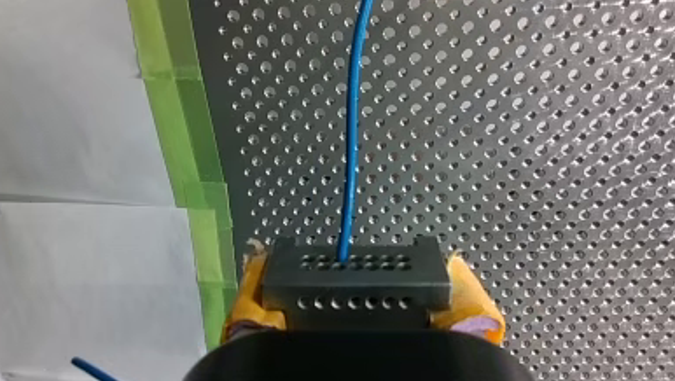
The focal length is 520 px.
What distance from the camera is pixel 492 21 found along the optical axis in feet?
1.31

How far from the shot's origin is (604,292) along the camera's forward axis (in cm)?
48.0

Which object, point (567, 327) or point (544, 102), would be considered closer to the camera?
point (544, 102)

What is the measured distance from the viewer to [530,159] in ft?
1.45

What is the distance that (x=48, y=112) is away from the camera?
1.552ft

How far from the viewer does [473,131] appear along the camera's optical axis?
432mm

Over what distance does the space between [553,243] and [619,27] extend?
185 millimetres

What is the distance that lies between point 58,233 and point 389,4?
0.39 m

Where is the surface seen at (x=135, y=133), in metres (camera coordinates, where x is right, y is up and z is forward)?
(-0.177, 0.050, 0.468)

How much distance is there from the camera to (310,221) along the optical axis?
1.599 feet

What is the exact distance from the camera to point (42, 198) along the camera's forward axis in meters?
0.52

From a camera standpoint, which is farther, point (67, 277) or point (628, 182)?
point (67, 277)

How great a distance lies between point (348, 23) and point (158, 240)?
0.28 m

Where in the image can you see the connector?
[355,271]

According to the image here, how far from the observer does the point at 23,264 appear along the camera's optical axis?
0.55m

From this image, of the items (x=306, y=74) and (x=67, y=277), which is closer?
(x=306, y=74)

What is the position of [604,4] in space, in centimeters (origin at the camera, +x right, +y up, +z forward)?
(19.3, 13.5, 38.4)

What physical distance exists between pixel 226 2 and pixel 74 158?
0.680ft
